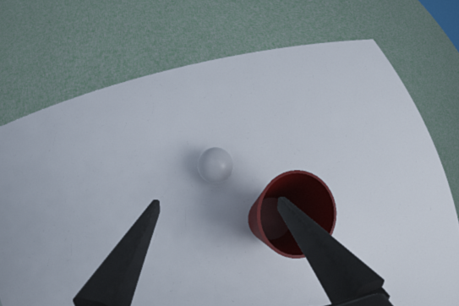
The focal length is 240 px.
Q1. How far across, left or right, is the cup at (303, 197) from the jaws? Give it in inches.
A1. 4.0 in to the right

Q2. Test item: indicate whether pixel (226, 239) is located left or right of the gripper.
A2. right

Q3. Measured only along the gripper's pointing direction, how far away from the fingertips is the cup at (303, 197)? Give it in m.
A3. 0.098 m

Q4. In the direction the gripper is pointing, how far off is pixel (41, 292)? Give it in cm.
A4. 4.8 cm

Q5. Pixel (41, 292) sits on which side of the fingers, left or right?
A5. left

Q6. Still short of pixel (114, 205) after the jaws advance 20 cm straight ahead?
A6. no

